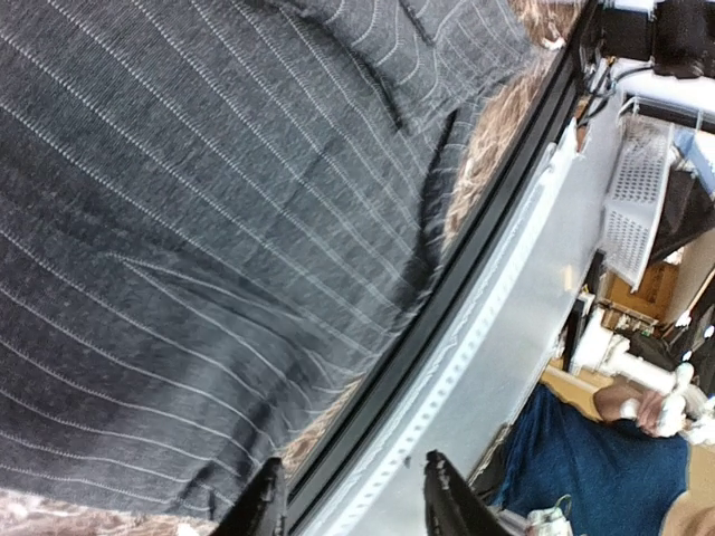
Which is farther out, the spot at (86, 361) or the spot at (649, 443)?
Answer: the spot at (649, 443)
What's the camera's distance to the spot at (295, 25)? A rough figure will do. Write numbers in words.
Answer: ten centimetres
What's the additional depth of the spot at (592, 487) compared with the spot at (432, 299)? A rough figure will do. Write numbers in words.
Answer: thirty-eight centimetres
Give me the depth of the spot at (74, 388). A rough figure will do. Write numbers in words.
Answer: eight centimetres
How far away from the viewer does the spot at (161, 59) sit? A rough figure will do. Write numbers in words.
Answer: eight centimetres
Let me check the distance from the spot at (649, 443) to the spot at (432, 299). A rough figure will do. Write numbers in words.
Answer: eighty-two centimetres
